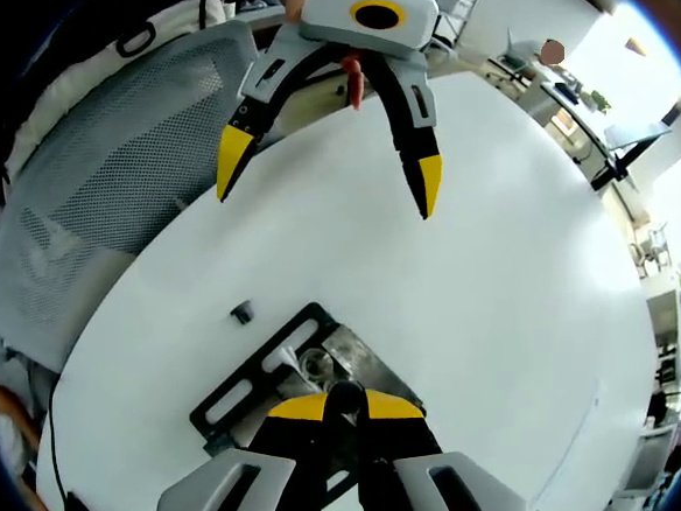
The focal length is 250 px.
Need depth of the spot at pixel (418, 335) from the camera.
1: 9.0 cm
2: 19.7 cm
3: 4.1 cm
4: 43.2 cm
2
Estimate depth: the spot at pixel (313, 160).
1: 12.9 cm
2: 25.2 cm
2
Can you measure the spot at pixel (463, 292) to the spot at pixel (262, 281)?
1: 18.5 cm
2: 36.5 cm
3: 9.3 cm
1
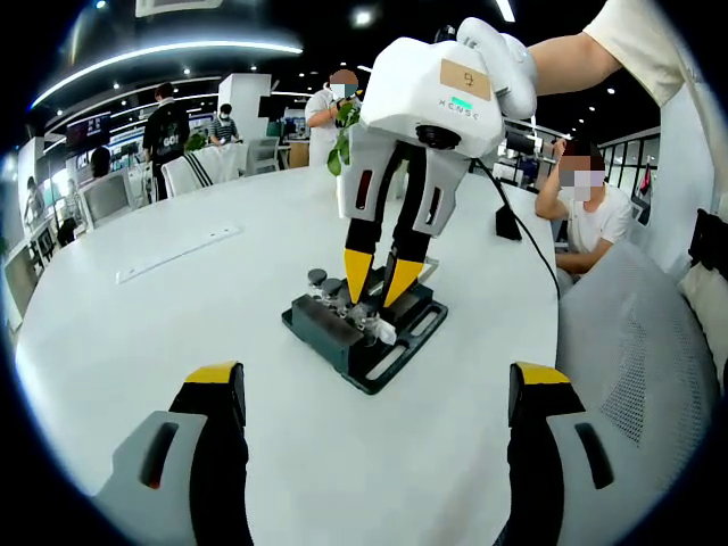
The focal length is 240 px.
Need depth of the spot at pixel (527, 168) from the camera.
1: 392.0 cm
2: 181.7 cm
1
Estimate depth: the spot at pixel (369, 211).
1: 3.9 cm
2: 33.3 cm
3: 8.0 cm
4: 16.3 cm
4
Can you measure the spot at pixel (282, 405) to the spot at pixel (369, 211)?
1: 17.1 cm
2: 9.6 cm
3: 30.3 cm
1
